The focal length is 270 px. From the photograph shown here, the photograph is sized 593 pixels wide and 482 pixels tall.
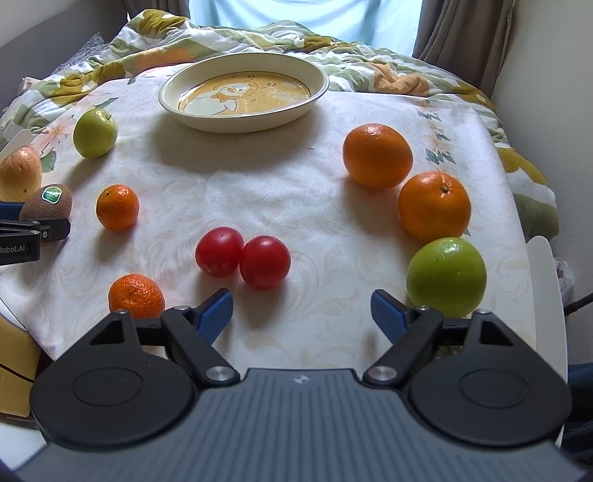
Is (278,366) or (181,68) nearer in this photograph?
(278,366)

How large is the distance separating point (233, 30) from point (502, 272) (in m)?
1.075

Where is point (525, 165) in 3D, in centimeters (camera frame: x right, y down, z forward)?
(45.5, -12.5, 41.0)

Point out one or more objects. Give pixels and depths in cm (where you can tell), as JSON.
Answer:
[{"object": "cream bowl", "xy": [315, 92]}, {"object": "green apple", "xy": [447, 276], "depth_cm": 13.4}]

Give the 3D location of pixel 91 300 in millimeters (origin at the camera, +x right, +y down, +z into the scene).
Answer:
(-146, 51, 148)

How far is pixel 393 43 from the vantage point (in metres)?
1.187

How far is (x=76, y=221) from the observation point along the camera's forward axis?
0.188 m

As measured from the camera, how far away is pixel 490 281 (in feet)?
0.559

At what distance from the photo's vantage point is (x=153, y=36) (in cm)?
80.9

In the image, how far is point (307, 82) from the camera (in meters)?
0.315

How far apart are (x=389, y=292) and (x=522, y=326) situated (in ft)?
0.366

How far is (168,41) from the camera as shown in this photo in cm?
77.1

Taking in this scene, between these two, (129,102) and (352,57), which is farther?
(352,57)

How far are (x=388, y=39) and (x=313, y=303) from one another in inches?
60.38

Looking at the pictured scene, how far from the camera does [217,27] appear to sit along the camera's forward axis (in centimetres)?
108.4

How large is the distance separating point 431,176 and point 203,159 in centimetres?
19.3

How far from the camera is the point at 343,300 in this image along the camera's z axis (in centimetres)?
16.6

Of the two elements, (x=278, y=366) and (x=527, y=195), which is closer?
(x=278, y=366)
